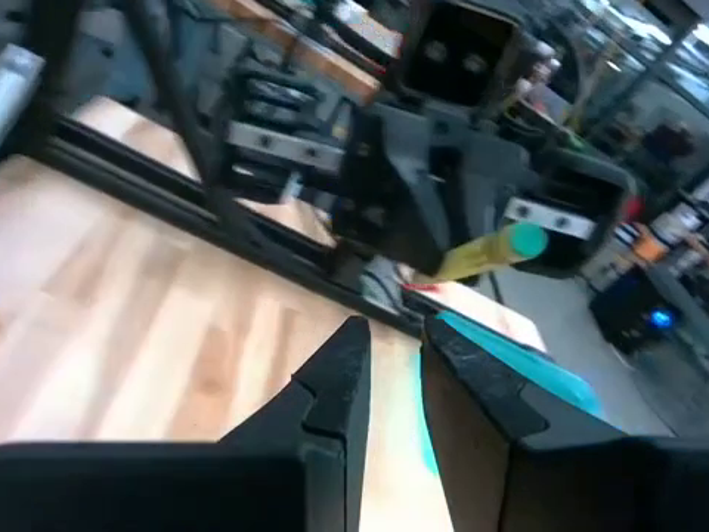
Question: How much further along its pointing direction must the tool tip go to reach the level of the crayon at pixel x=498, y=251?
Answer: Roughly 34 millimetres.

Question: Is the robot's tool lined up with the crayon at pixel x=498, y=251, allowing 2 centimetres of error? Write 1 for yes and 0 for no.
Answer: 0

